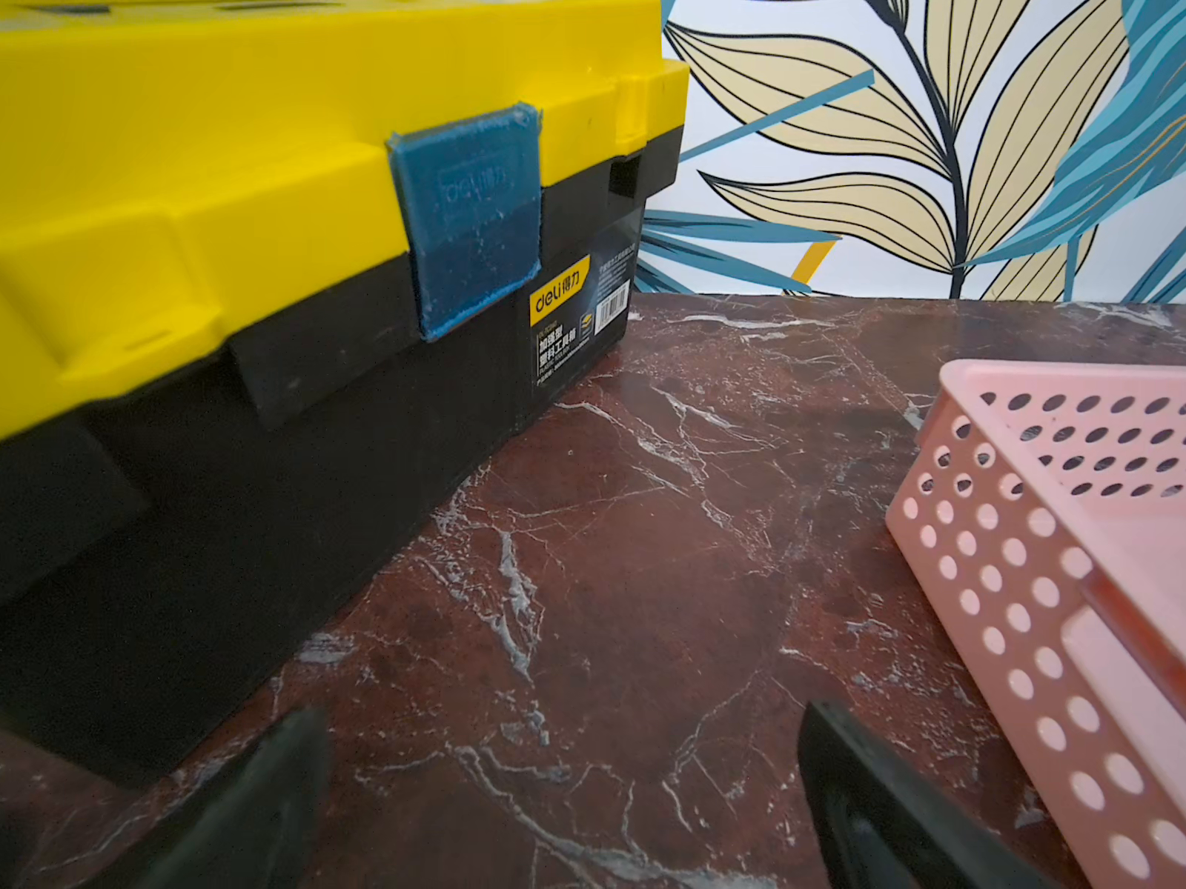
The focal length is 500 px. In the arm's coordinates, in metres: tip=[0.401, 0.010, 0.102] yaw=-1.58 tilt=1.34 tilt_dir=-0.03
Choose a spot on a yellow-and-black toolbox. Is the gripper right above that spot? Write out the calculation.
Yellow-and-black toolbox: at (160, 232)
Going straight down, the gripper lands at: (546, 857)
Gap right in the image ≈ -0.083 m
Gap up in the image ≈ 0.060 m
Image right, in the arm's axes = (cos(yaw), sin(yaw)) = (cos(-1.58), sin(-1.58)) = (-0.009, -1.000)
Image up, in the arm's axes = (-sin(yaw), cos(yaw)) = (1.000, -0.009)
Move = gap right * image right + gap up * image up = -0.083 * (-0.009, -1.000) + 0.060 * (1.000, -0.009) = (0.061, 0.082) m
Goal = tip + move = (0.401, 0.010) + (0.061, 0.082) = (0.462, 0.092) m
Distance to move = sqrt(0.061^2 + 0.082^2) = 0.102 m
Lined up (within 0.02 m)? 0.102 >= 0.02, so no
